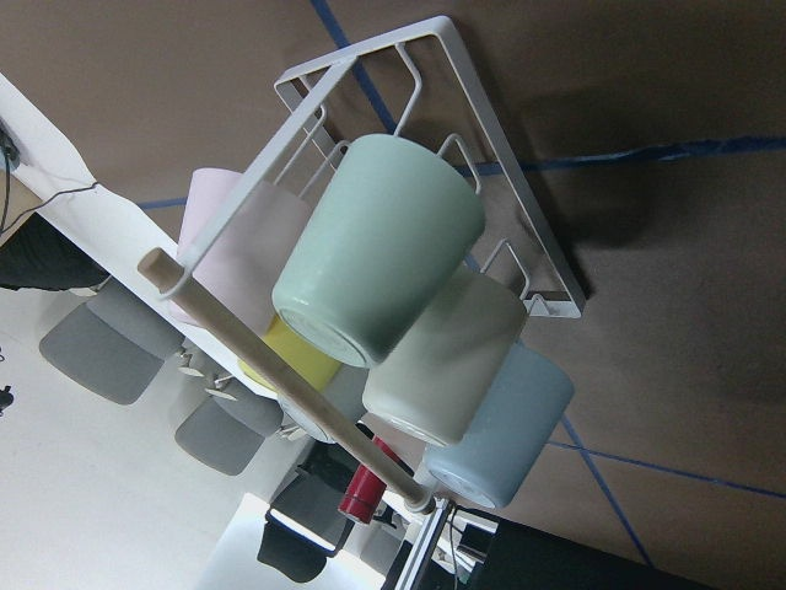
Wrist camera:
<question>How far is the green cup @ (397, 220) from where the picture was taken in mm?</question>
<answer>233</answer>
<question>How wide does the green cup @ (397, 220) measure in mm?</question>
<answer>63</answer>
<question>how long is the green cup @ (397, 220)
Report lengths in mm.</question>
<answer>98</answer>
